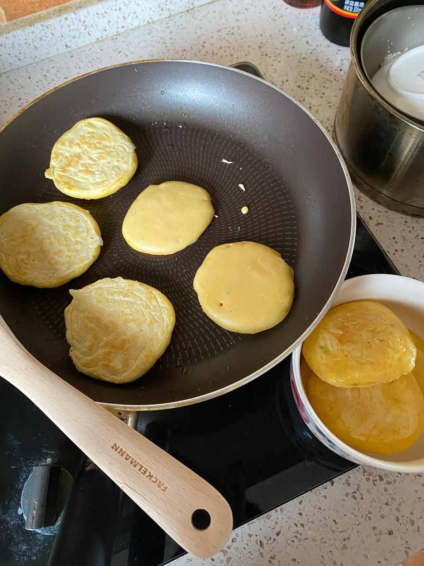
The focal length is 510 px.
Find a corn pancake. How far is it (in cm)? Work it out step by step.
Position in the image: (359, 346)
Opposite edges: (302, 348), (414, 345)
Apparent span = √((414 - 302)² + (348 - 345)²) = 112 px
Physical span ≈ 8.7 cm
Distance from the camera = focal length × physical span / apparent span = 510 × 8.7 / 112 = 39.6 cm
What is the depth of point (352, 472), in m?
0.426
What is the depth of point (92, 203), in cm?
54.0
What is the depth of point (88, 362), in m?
0.449
